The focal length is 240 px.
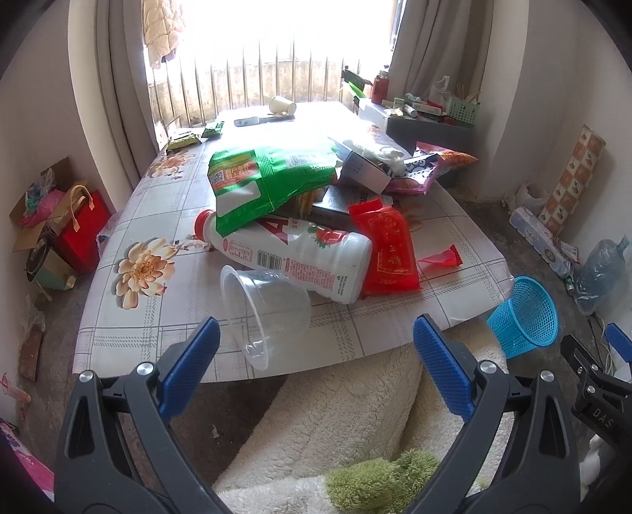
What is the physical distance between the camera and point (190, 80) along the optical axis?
1602 millimetres

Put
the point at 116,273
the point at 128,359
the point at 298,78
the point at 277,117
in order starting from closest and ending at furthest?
the point at 128,359 → the point at 116,273 → the point at 277,117 → the point at 298,78

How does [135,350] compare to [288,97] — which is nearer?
[135,350]

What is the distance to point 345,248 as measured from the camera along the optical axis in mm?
206

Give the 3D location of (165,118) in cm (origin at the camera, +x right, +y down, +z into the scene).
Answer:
(-153.4, -134.9, 181.2)

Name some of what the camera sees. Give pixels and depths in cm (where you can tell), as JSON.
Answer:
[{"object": "low table", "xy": [130, 332], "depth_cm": 19.6}, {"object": "red packet", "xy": [389, 249], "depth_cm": 25.1}, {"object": "green bag", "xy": [261, 178], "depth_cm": 22.7}, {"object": "white bottle", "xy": [300, 253], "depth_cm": 21.0}, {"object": "paper cup", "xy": [283, 105], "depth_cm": 76.9}, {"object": "clear plastic cup", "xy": [265, 312]}]

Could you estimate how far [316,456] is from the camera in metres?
0.16

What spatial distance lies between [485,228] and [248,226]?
128.3 centimetres

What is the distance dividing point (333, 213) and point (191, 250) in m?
0.19

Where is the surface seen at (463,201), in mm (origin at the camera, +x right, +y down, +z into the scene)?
(849, -293, 1215)

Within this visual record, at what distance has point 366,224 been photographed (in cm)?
25.0

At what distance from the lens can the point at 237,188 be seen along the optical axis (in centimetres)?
22.8

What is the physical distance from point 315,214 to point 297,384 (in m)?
0.19

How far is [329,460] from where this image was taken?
159 mm

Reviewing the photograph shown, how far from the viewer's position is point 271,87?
1.85 meters

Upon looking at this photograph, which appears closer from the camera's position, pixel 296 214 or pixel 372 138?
pixel 296 214

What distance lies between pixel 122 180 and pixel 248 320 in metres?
1.41

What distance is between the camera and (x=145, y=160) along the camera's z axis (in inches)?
42.50
